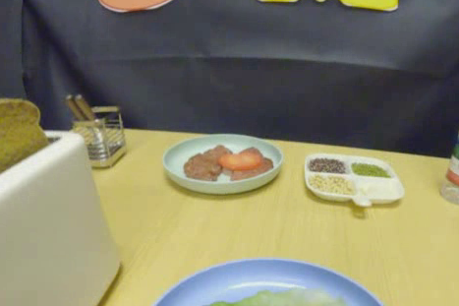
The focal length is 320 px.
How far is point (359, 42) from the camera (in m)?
0.675
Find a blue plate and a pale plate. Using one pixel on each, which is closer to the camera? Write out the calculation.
Blue plate: at (229, 281), depth ≈ 27.4 cm
Pale plate: at (194, 146), depth ≈ 58.1 cm
Compare the depths: 27.4 < 58.1
Answer: blue plate
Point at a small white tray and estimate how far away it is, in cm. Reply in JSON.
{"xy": [377, 190], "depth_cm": 47.4}
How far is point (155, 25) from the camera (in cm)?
67.7
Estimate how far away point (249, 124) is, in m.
0.785
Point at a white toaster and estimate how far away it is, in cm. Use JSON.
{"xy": [32, 264], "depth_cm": 16.2}
